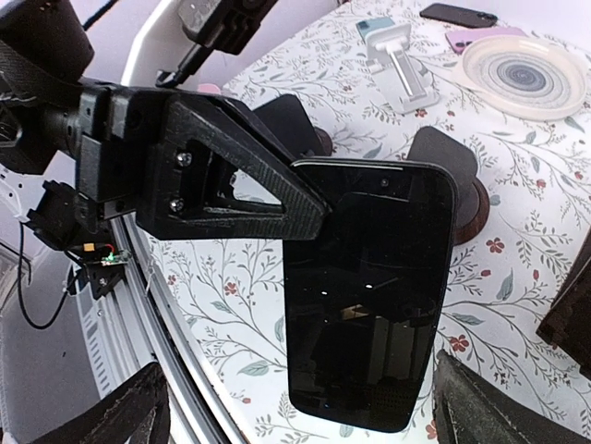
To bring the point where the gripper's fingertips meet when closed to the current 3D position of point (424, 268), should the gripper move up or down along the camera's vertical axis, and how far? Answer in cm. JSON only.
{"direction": "up", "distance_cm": 3.3}

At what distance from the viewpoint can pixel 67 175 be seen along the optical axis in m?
0.55

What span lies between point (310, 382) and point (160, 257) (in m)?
0.31

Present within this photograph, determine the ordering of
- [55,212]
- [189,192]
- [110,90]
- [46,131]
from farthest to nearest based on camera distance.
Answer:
[55,212] > [46,131] > [189,192] > [110,90]

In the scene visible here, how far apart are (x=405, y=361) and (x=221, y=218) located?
0.10m

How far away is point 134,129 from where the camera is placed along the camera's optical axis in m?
0.11

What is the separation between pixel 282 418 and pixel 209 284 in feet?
0.56

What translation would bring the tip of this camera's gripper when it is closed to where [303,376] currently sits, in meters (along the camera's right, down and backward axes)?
(0.002, 0.031, -0.061)

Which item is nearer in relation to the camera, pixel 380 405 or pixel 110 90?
pixel 110 90

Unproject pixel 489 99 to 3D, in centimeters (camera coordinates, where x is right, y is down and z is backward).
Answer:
(24.0, -15.0, -32.1)

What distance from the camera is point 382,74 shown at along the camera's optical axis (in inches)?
16.70

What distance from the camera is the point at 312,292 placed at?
0.452ft

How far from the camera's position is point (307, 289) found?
0.454ft

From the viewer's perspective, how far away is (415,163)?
109mm

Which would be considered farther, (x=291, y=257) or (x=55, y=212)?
(x=55, y=212)

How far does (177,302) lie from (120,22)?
1.705 feet

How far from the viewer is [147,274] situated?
0.39 metres

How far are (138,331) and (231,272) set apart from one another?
149 mm

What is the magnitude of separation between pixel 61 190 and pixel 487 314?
0.53 m

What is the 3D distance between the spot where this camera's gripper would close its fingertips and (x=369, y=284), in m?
0.05

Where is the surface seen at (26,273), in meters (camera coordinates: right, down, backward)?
(-0.633, 0.124, -0.539)

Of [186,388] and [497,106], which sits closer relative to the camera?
[186,388]

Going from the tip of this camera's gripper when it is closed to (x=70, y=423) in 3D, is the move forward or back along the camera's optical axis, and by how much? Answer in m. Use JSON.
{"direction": "back", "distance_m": 0.041}

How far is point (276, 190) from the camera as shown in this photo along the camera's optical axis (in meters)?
0.12

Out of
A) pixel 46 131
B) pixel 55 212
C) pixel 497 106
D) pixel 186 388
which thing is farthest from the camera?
pixel 55 212

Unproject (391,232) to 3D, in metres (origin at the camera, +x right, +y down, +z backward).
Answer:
(0.036, 0.005, -0.117)

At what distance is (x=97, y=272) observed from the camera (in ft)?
1.36
